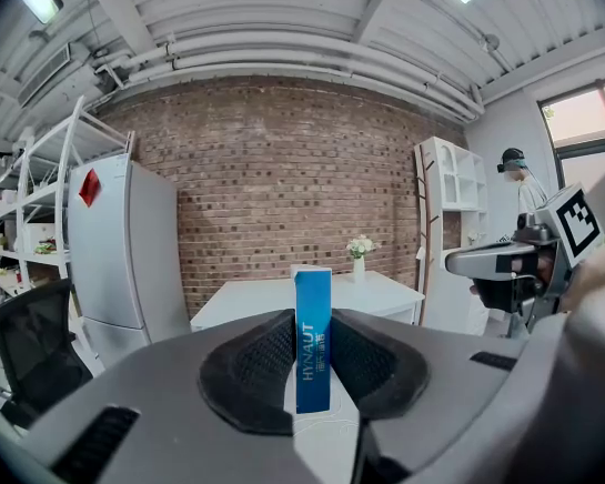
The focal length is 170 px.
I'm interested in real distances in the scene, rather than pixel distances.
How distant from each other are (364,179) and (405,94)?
1.23 m

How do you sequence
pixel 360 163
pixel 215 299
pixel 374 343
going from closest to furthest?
pixel 374 343 → pixel 215 299 → pixel 360 163

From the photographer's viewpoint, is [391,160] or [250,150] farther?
[391,160]

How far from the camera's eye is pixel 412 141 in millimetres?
1434

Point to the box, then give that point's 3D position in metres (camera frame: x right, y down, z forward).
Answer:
(312, 332), at (0.006, 0.057, 0.099)

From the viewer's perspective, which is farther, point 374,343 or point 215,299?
point 215,299

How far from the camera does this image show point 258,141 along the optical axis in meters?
1.20

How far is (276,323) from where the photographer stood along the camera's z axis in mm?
90

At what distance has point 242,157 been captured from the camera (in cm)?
119.5

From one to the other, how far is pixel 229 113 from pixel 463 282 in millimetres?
2384

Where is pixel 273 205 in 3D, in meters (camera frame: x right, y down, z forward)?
(-0.225, -0.278, 1.271)

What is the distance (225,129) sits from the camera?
1148 millimetres

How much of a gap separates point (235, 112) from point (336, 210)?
1213 mm

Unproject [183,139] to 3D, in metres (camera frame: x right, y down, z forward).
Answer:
(-1.010, -0.837, 1.099)

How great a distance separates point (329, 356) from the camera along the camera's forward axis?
99mm

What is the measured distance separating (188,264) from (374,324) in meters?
1.48

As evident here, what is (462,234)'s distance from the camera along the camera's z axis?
5.127 ft

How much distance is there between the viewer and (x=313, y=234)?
4.411ft
